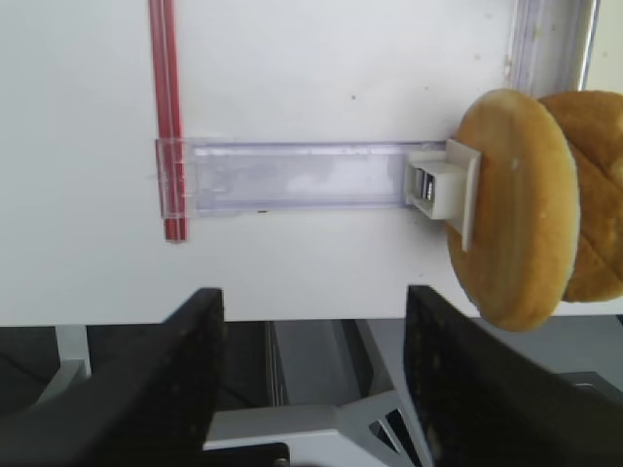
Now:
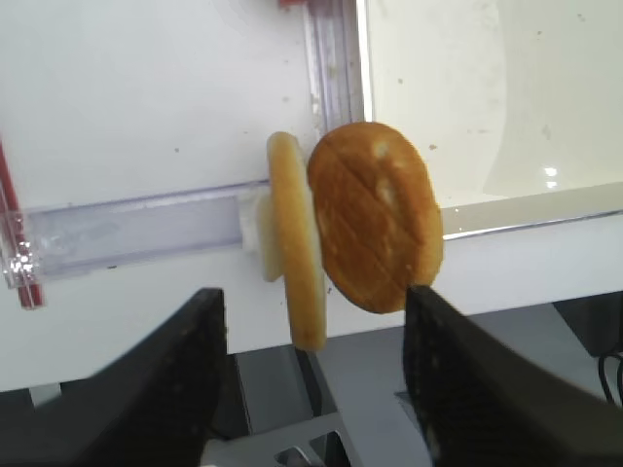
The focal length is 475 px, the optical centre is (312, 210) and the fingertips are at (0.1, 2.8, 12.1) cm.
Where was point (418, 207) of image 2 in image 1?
out of view
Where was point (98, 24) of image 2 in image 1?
out of view
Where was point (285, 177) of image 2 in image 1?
[548, 138]
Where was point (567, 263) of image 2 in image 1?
out of view
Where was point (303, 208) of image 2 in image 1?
[568, 175]
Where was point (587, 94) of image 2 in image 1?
out of view
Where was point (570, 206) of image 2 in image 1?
out of view
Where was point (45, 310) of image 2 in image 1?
[185, 247]
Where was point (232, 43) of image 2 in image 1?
out of view
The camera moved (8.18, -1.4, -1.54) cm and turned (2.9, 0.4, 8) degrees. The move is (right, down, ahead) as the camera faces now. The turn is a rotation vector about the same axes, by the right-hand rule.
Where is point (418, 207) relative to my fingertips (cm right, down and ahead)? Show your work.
In image 1: out of view, so can't triangulate
Estimated depth: about 18.4 cm
Right of the camera = (x - centre x) * depth / focal length = (418 - 312) * 18.4 / 475 = 4.1 cm
Down from the camera = (y - centre y) * depth / focal length = (207 - 210) * 18.4 / 475 = -0.1 cm
Offset = (right, down, depth) - fingertips = (4.1, -0.1, 18.4) - (0.1, 2.8, 12.1) = (4.0, -2.9, 6.3) cm
Between the fingers? no
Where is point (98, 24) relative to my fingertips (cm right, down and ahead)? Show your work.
In image 1: out of view, so can't triangulate
Estimated depth: about 22.9 cm
Right of the camera = (x - centre x) * depth / focal length = (98 - 312) * 22.9 / 475 = -10.3 cm
Down from the camera = (y - centre y) * depth / focal length = (24 - 210) * 22.9 / 475 = -9.0 cm
Offset = (right, down, depth) - fingertips = (-10.3, -9.0, 22.9) - (0.1, 2.8, 12.1) = (-10.4, -11.8, 10.8) cm
Between the fingers? no
